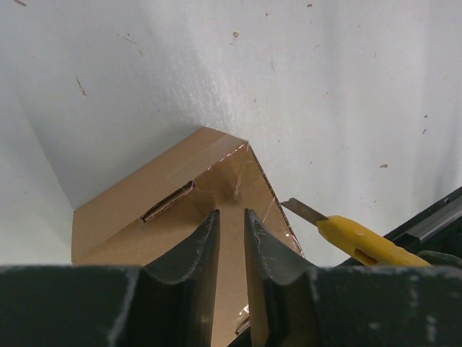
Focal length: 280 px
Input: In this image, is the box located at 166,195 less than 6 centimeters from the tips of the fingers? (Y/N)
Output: Y
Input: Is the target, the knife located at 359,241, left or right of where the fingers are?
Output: Right
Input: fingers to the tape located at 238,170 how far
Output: 2 centimeters
